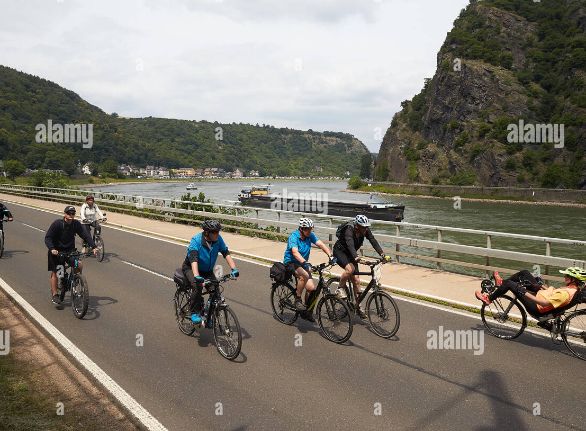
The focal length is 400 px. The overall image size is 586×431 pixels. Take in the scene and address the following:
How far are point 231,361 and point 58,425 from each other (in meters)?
2.23

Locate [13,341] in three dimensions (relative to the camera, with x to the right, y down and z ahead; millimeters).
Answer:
(-4392, 1982, 6354)

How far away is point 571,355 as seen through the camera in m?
5.86

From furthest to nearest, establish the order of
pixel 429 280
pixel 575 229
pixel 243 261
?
pixel 575 229
pixel 243 261
pixel 429 280

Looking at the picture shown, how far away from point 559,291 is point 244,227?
14.0 m

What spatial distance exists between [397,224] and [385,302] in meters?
5.40

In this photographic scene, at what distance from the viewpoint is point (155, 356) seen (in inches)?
231

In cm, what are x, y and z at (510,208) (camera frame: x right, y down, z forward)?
(3690, -108, 6807)

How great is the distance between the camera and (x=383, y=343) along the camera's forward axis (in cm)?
636

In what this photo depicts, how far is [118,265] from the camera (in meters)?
12.1

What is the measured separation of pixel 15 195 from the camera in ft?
153

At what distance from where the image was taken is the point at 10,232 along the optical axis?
18.5 m

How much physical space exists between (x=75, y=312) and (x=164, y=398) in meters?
3.93

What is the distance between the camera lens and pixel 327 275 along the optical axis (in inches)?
332

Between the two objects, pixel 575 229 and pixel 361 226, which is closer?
pixel 361 226

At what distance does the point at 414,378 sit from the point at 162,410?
3.09 meters

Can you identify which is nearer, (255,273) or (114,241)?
(255,273)

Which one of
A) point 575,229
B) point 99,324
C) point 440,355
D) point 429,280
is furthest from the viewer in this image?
point 575,229

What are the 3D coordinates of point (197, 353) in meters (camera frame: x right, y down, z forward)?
(-1.42, 2.06, 5.96)

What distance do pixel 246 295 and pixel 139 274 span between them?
3.72m

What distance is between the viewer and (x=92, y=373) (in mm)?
5265

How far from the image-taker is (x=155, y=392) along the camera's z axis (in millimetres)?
4803

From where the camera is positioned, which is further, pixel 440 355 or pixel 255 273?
pixel 255 273
